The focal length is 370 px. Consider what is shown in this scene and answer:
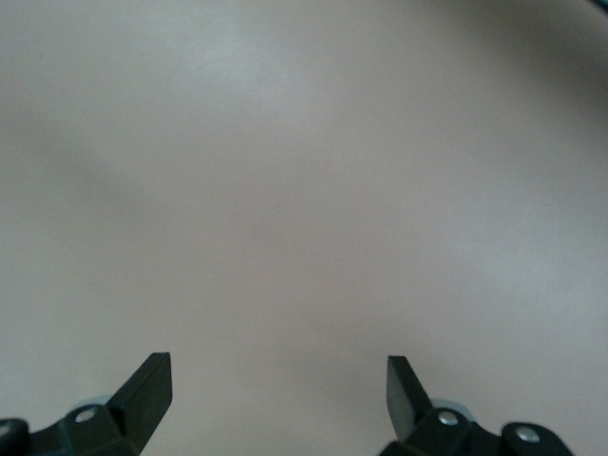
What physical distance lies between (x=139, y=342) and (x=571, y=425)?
0.64 m

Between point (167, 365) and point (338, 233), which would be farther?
point (338, 233)

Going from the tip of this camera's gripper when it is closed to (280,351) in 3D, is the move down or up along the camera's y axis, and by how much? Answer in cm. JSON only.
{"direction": "down", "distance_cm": 11.8}

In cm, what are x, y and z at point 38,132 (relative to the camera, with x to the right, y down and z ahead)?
(-37.9, -13.7, 51.5)

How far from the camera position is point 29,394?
566mm

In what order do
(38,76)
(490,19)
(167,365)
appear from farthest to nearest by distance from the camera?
1. (38,76)
2. (490,19)
3. (167,365)

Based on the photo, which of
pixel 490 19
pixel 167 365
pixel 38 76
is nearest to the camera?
pixel 167 365

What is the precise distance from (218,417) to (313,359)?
6.85 inches

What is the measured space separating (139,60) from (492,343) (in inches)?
24.85

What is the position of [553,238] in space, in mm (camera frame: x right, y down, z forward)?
(338, 13, 499)

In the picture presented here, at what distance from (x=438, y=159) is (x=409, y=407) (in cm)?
43.4

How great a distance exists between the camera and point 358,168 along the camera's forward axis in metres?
0.50

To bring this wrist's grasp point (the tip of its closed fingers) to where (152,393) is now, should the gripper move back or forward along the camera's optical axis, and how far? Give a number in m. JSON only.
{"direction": "back", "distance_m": 0.032}

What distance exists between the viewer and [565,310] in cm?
50.9

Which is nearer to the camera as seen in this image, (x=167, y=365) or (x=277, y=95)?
(x=167, y=365)

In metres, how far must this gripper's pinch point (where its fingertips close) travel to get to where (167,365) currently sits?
0.05

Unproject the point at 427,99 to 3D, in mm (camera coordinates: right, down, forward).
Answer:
(161, -173, 486)

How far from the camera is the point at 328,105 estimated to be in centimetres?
49.3

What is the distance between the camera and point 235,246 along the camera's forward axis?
522mm

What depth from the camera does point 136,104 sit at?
1.654 ft

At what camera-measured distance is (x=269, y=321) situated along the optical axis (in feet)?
1.75

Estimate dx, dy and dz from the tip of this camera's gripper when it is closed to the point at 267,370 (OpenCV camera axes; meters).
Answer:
(-0.047, 0.149, 0.378)

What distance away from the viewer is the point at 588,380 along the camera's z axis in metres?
0.52

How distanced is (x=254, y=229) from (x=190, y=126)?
0.17 metres

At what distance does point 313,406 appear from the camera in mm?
545

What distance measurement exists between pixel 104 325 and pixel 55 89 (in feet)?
1.13

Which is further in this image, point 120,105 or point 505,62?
point 120,105
